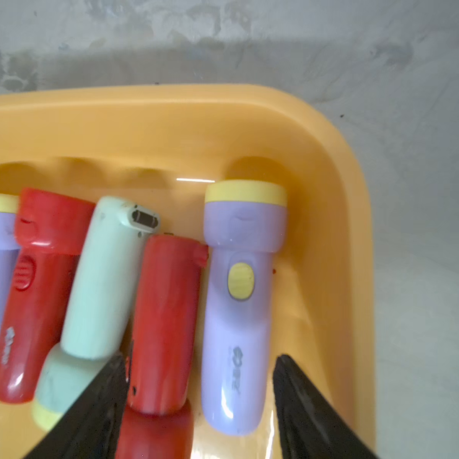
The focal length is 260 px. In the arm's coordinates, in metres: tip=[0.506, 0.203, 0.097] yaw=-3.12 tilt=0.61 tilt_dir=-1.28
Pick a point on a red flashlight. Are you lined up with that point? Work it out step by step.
Red flashlight: at (53, 217)
Spot straight below the gripper: (215, 342)
Offset right in the image ~ -0.095 m
Offset up in the image ~ 0.061 m
Image right, in the arm's axes = (cos(yaw), sin(yaw)) = (cos(-3.12), sin(-3.12)) = (-1.000, -0.022)
Image up, in the arm's axes = (-sin(yaw), cos(yaw)) = (0.022, -1.000)
Move = offset right * image right + offset up * image up = -0.095 * (-1.000, -0.022) + 0.061 * (0.022, -1.000) = (0.096, -0.059) m
Goal = tip + move = (0.506, 0.203) + (0.096, -0.059) = (0.602, 0.144) m
Length of the move = sqrt(0.096**2 + (-0.059)**2) = 0.113 m
Lined up (within 0.02 m)? 0.113 >= 0.02, so no
